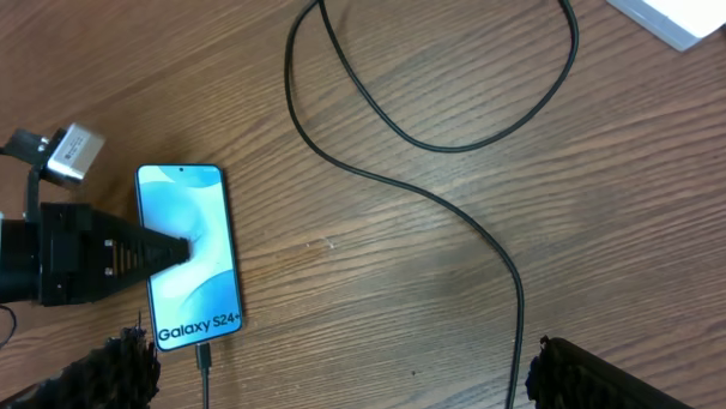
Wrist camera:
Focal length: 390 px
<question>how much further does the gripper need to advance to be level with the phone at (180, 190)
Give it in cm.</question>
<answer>26.3 centimeters.</answer>
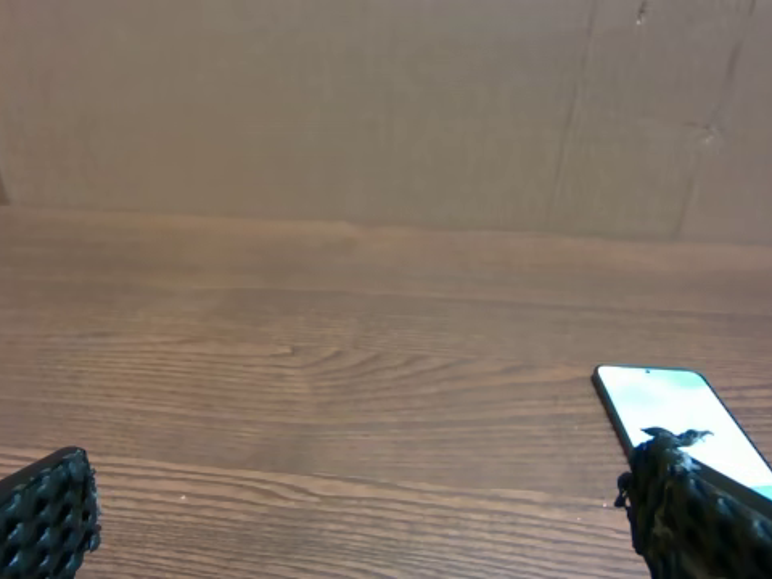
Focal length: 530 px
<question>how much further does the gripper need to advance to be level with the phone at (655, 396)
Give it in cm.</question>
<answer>21.5 centimeters.</answer>
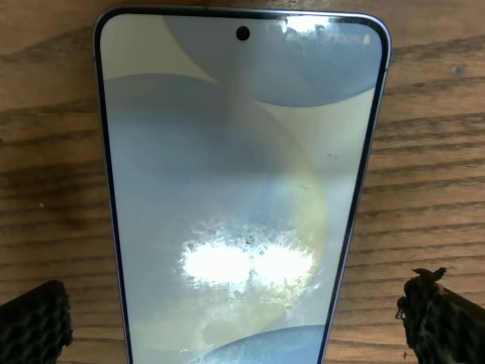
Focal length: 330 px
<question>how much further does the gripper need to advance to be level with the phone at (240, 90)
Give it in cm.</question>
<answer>2.0 centimeters.</answer>
